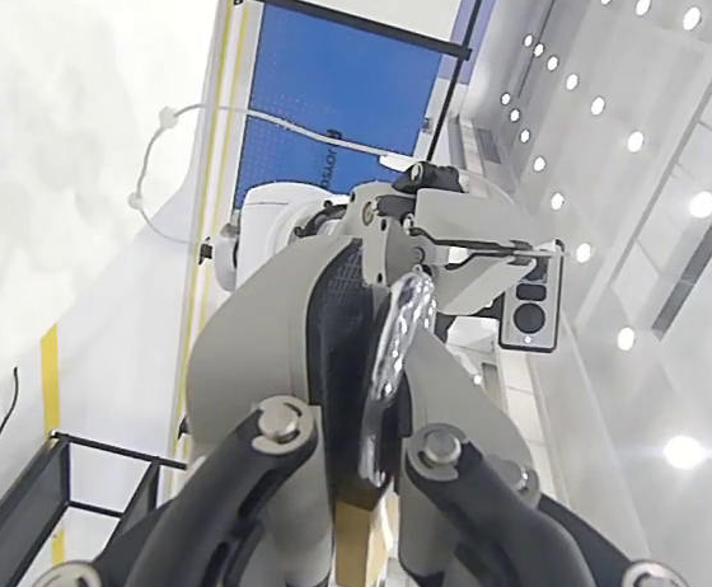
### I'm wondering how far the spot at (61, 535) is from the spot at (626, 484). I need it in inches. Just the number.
319.2

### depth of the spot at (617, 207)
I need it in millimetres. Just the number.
9975

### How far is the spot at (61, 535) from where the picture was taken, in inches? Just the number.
107.0

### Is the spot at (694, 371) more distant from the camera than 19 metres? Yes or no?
No

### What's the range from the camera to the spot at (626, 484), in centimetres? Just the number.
864.7

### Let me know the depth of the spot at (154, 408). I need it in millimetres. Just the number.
3689

